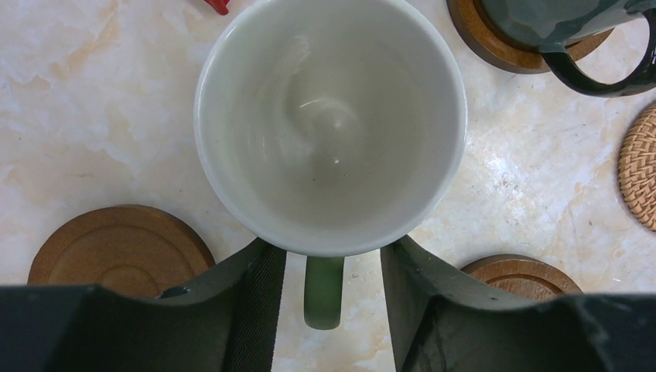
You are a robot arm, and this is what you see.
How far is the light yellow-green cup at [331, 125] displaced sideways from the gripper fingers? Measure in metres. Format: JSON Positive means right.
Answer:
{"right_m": -0.001}
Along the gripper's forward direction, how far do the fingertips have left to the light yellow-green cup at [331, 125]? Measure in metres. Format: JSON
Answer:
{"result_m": 0.030}
